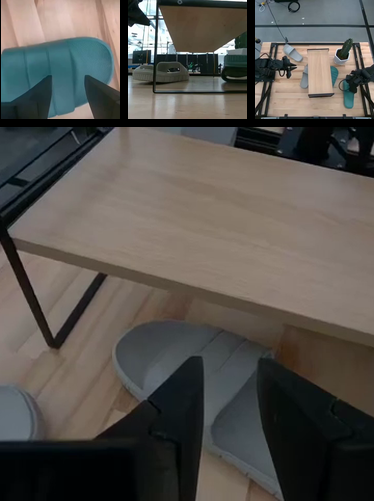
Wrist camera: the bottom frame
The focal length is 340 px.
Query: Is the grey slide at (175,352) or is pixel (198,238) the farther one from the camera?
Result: the grey slide at (175,352)
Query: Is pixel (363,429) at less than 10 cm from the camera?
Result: yes
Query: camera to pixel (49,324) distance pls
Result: 37.3 cm
